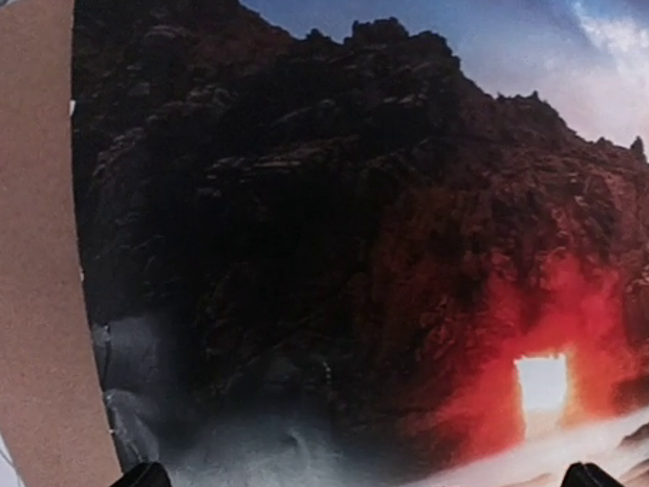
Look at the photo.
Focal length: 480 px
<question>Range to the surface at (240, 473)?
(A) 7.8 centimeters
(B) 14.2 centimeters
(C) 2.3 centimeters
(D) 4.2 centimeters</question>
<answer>(B)</answer>
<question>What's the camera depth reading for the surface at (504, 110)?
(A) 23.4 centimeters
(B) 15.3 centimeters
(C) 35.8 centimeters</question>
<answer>(B)</answer>
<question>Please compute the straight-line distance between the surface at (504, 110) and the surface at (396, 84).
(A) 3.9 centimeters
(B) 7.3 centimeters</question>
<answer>(A)</answer>
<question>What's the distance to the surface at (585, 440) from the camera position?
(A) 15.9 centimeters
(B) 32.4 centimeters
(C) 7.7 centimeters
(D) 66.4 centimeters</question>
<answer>(A)</answer>
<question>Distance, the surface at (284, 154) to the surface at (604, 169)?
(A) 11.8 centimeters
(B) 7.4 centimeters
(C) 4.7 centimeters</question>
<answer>(A)</answer>
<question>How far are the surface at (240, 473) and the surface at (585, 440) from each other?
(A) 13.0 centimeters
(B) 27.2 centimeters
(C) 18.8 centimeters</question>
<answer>(A)</answer>
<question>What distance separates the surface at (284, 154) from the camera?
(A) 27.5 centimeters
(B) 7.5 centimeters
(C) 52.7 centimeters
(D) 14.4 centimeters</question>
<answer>(D)</answer>
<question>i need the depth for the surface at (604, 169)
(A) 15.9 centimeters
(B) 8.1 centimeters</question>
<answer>(A)</answer>
